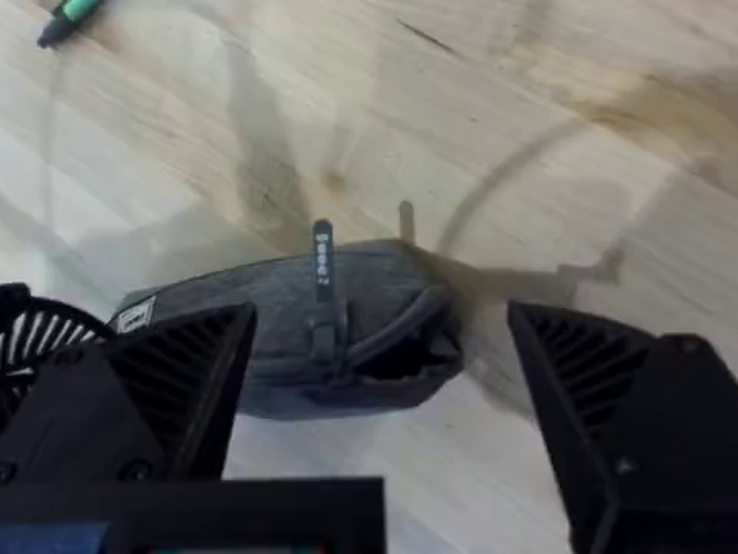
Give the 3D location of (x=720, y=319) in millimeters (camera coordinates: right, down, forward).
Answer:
(148, 18, 235)

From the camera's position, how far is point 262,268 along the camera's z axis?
11.15 inches

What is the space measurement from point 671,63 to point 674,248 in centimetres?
7.5

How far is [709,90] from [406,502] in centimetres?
25.4

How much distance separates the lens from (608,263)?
9.81 inches

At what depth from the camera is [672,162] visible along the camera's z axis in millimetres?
231

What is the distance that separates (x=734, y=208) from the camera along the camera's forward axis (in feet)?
0.737

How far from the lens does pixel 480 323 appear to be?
280 mm

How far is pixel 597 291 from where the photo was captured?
9.98 inches

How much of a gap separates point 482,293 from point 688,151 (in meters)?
0.107

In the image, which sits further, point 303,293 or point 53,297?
point 53,297

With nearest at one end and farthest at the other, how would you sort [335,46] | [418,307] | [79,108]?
[418,307], [335,46], [79,108]

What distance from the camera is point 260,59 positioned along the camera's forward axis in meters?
0.300

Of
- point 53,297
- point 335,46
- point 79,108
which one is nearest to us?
point 335,46

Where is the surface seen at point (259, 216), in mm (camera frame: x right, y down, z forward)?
(-63, -35, 322)

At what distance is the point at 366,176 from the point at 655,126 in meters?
0.134

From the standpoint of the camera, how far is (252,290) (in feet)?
0.893

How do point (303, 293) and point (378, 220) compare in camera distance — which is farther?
point (378, 220)

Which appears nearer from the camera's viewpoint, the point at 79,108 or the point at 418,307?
the point at 418,307

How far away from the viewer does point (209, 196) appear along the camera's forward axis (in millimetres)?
333

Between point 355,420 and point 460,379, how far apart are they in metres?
0.071

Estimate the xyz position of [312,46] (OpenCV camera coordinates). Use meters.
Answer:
(-0.029, -0.118, 0.286)

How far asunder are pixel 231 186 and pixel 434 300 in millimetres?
151
